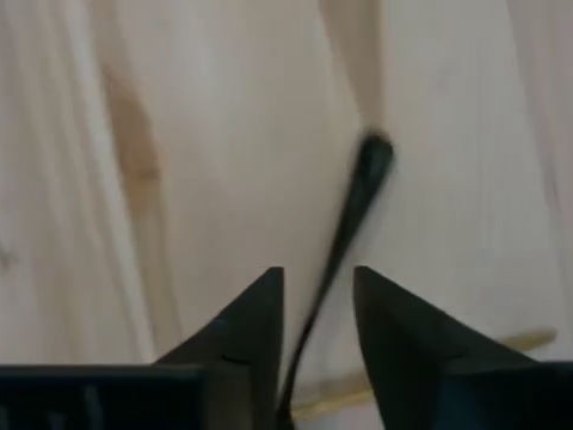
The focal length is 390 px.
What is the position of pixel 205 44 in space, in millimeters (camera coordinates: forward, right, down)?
(158, -33, -70)

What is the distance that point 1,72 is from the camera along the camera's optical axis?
0.497ft

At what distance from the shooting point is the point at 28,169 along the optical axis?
0.152 metres

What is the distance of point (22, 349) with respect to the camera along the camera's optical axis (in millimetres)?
150

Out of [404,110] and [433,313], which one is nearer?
[433,313]

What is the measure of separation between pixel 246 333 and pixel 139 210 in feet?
0.345

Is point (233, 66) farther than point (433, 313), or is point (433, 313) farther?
point (233, 66)

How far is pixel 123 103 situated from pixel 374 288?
125 millimetres

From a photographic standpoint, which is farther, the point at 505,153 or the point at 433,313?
the point at 505,153

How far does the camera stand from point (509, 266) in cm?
16.8

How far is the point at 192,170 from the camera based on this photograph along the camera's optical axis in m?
0.157

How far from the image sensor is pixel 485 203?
167 millimetres

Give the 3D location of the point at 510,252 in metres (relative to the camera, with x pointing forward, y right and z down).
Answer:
(0.168, 0.098, 0.016)

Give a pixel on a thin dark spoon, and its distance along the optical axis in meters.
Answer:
[350, 227], 0.161 meters

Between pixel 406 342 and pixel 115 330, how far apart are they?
0.125m

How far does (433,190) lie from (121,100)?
135mm

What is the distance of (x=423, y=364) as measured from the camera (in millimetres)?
64

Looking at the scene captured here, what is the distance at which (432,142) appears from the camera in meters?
0.166
